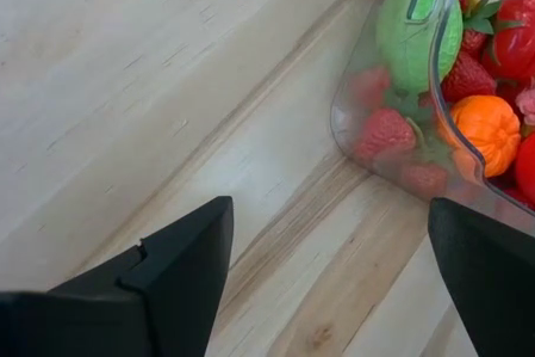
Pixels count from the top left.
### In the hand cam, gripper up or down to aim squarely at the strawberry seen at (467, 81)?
up

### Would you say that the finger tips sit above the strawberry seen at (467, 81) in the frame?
no

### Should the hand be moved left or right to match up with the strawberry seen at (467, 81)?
right

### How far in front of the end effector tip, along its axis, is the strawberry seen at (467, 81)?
0.140 m

